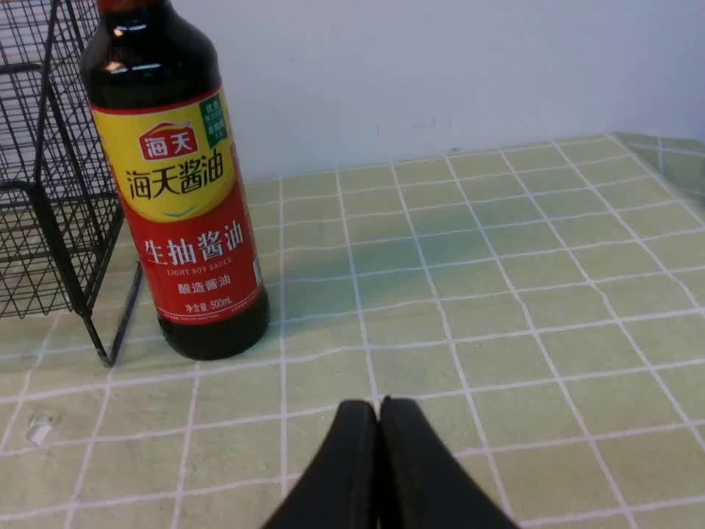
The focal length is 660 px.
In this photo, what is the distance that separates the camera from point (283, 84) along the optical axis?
1.765 ft

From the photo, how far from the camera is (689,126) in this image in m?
0.592

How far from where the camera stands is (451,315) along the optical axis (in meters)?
0.394

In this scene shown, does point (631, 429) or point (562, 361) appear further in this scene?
point (562, 361)

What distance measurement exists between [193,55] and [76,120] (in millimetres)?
175

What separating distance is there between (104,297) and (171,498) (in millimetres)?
184

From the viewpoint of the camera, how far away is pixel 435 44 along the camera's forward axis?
531mm

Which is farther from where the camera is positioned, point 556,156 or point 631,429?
point 556,156

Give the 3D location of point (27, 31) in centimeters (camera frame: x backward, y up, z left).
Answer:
(-49.9, 17.2, 24.0)

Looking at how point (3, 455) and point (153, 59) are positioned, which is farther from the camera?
point (3, 455)

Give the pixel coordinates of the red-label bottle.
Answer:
[183,191]

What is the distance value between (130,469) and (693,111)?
1.753 ft

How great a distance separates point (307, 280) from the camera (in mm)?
441

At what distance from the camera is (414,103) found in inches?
21.94

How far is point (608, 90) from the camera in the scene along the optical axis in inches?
22.29

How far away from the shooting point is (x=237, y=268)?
13.84 inches

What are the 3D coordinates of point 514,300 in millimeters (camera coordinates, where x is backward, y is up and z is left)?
(-399, -22, -97)

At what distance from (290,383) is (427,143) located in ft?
0.967
